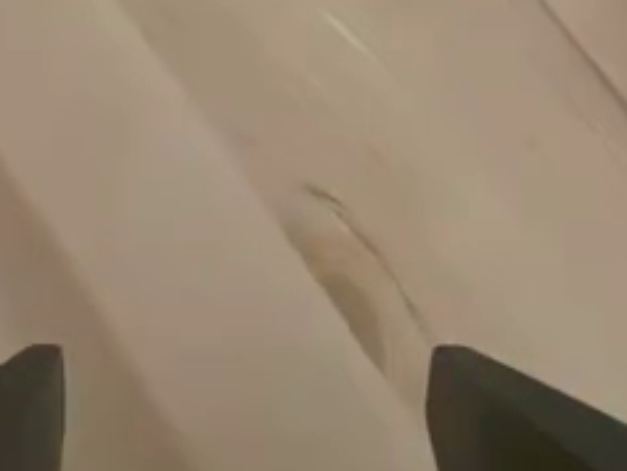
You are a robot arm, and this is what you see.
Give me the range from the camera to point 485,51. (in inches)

about 8.3in

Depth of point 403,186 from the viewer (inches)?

about 7.7in

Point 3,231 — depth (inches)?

about 6.4in

